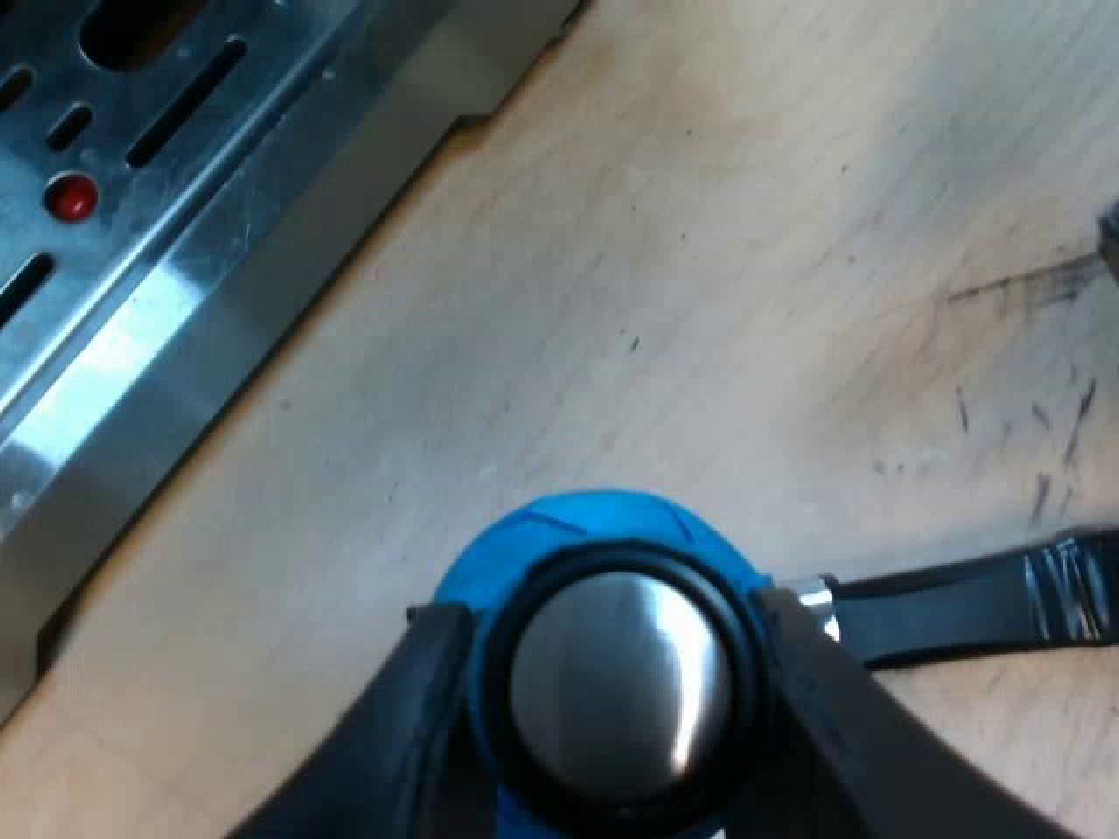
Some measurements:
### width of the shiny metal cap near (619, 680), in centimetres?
Something like 1.8cm.

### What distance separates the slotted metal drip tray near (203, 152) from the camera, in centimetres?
Maybe 21.8cm.

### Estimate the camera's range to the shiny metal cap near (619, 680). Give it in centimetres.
Close to 8.5cm.

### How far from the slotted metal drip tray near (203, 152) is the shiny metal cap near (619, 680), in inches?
It's about 6.8in.

